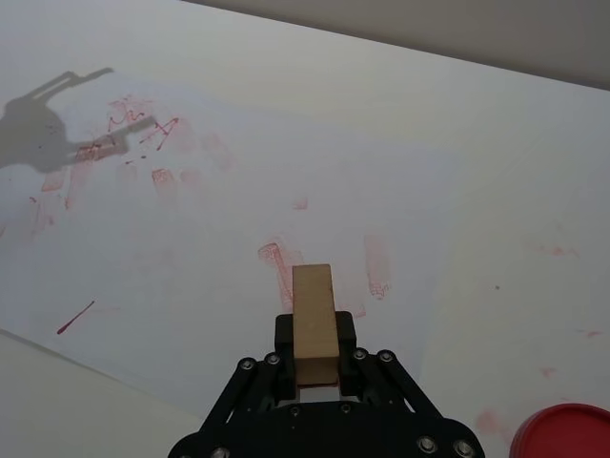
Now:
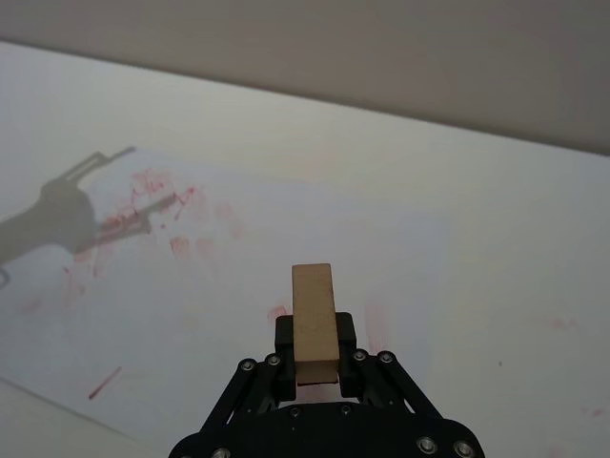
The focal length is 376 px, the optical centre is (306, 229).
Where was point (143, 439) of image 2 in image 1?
[117, 377]
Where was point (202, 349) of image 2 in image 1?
[184, 286]
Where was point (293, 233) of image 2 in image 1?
[286, 168]
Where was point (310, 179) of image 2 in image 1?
[306, 114]
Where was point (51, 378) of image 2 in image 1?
[16, 312]
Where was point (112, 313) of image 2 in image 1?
[85, 246]
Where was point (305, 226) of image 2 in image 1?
[300, 162]
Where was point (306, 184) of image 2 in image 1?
[302, 119]
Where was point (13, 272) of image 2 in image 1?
out of view
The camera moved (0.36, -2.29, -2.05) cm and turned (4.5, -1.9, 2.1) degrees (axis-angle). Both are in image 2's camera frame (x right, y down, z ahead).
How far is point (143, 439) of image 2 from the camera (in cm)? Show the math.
Same point in image 1: (117, 377)
Lens distortion: small
With the camera's turn undone = (117, 377) rotated by (-4.5, 1.9, -2.1) degrees = (132, 416)
Disparity in y = 416 - 439 = -23 px
Pixels from centre = 416 - 229 = 187 px
Depth = (focal length × move down - pixels from centre × move ahead) / disparity = (376 × (-2.29) - 187 × (-2.05)) / (-23) = (-861.04 - (-383.35)) / (-23) = -477.69 / (-23) = 20.8 cm
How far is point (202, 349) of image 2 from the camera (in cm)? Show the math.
Same point in image 1: (184, 286)
Lens distortion: small
With the camera's turn undone = (184, 286) rotated by (-4.5, 1.9, -2.1) degrees = (199, 320)
Disparity in y = 320 - 349 = -29 px
Pixels from centre = 320 - 229 = 91 px
Depth = (focal length × move down - pixels from centre × move ahead) / disparity = (376 × (-2.29) - 91 × (-2.05)) / (-29) = (-861.04 - (-186.55)) / (-29) = -674.49 / (-29) = 23.3 cm
